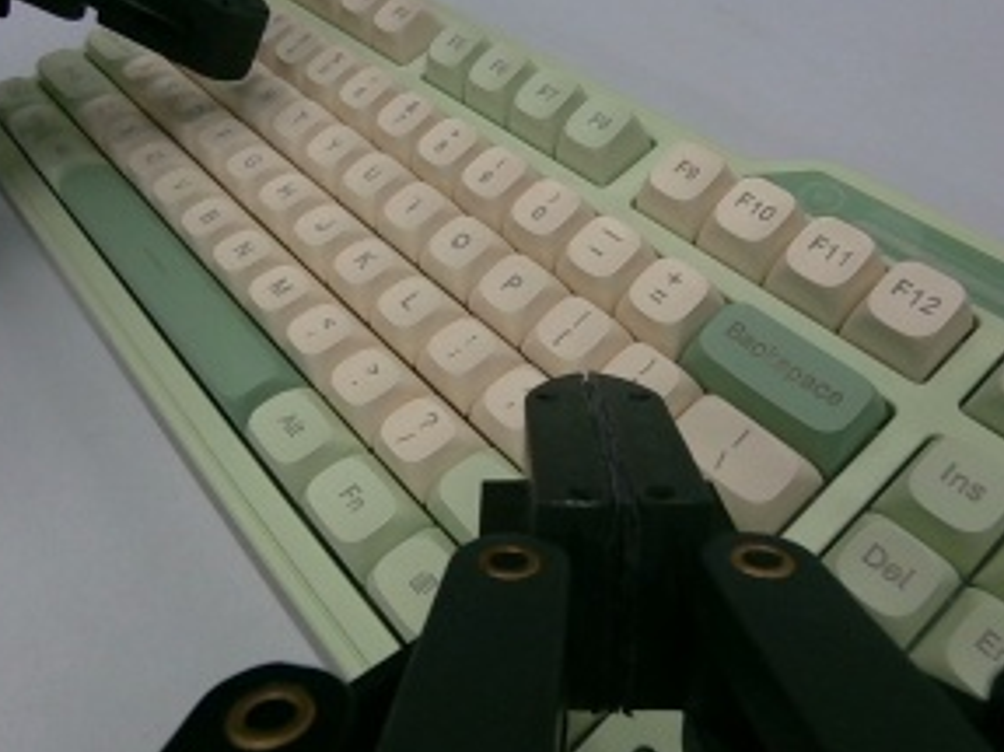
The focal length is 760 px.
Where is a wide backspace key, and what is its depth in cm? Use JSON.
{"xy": [785, 386], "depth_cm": 13.8}
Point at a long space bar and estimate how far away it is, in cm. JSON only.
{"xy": [155, 285], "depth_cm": 18.9}
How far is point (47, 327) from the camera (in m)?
0.225
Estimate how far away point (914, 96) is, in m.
0.229
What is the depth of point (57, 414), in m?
0.205
